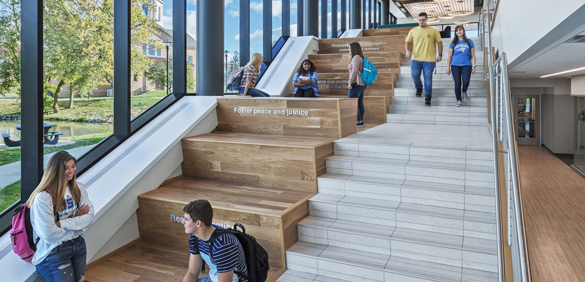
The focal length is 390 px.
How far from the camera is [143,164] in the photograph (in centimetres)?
406

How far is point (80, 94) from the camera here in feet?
18.2

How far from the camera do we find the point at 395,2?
68.6ft

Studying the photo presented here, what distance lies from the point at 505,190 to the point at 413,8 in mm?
19652

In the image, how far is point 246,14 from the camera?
7.09 metres

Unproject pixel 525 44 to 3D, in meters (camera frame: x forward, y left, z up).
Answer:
(4.22, -2.51, 1.03)

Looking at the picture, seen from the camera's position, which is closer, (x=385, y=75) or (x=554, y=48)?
(x=554, y=48)

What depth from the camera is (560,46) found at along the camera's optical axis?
4.07 m

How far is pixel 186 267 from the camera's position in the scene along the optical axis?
3.35 metres

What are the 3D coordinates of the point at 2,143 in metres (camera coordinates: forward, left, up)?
(4.19, 3.10, -0.03)

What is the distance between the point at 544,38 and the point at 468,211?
1.64 m

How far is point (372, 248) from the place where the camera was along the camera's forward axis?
3236 millimetres

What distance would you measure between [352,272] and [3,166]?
4027mm

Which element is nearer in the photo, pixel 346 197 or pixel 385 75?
pixel 346 197

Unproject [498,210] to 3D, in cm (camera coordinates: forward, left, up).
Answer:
(228, -120, -40)

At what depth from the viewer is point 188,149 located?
182 inches

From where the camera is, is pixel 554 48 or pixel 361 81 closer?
pixel 554 48

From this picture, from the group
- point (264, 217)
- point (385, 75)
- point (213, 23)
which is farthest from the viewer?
point (385, 75)

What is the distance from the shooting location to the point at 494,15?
8273 mm

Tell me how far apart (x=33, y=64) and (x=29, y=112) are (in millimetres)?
404

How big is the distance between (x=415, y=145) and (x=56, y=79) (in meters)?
4.73

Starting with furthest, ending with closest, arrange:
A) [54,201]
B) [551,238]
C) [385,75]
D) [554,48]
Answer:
[551,238] → [385,75] → [554,48] → [54,201]

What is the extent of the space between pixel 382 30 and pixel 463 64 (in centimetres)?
461
